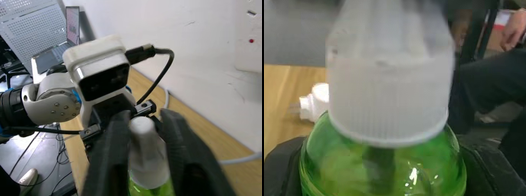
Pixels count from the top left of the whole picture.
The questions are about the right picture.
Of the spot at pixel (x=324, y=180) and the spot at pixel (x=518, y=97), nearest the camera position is the spot at pixel (x=324, y=180).
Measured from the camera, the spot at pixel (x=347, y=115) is 62 mm away.
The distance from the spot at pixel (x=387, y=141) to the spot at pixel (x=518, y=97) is 1082 mm.
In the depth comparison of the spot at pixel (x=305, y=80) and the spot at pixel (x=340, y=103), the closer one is the spot at pixel (x=340, y=103).
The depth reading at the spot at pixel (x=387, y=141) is 62 mm.
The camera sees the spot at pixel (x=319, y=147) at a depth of 67 mm.
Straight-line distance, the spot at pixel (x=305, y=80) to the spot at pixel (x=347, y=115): 487 mm.
